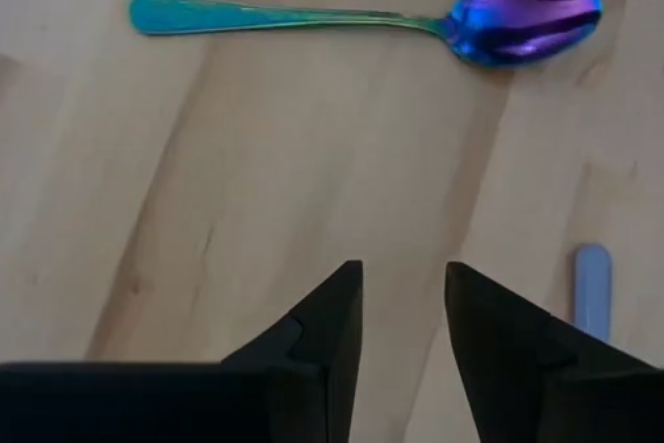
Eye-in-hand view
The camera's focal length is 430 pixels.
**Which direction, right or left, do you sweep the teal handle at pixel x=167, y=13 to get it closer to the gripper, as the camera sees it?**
right

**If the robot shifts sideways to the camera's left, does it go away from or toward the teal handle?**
toward

